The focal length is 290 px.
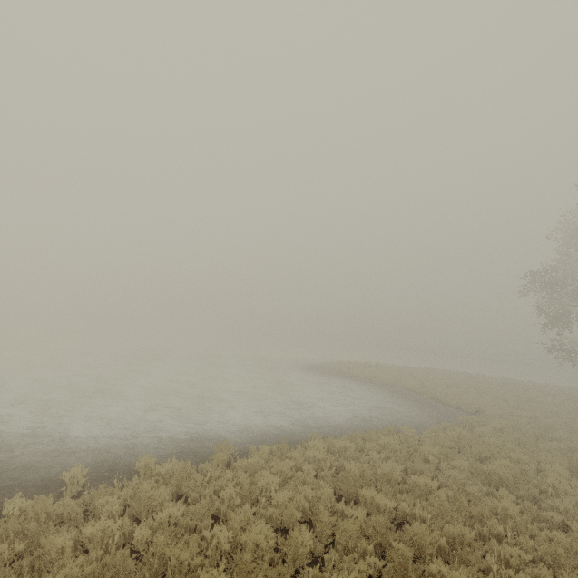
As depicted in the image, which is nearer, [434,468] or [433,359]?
[434,468]

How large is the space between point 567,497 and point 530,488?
0.79 m

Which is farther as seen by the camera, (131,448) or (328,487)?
(131,448)

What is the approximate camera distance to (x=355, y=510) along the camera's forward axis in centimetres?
673

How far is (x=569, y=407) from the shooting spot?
21734mm

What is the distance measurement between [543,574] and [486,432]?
31.0 ft

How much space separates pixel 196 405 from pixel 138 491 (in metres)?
7.76

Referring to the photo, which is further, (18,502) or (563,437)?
(563,437)

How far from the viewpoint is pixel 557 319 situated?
20.5 metres

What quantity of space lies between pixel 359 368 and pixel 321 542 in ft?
85.0

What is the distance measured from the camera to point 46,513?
223 inches

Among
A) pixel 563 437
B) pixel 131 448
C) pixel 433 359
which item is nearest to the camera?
pixel 131 448

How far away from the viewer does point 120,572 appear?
14.4 feet

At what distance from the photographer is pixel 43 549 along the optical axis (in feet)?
16.0

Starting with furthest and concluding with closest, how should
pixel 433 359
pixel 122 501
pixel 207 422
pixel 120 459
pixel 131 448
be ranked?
1. pixel 433 359
2. pixel 207 422
3. pixel 131 448
4. pixel 120 459
5. pixel 122 501

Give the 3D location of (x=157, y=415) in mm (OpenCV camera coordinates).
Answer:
(-5584, 5390, 12331)

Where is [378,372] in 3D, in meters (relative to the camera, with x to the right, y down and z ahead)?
(8.77, 8.23, 28.30)

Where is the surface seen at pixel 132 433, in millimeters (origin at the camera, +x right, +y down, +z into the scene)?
(-5548, 5130, 10269)

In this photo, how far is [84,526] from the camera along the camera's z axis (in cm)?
530

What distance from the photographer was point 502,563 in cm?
578

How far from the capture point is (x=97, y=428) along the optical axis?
10.3 m

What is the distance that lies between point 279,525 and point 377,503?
241 cm
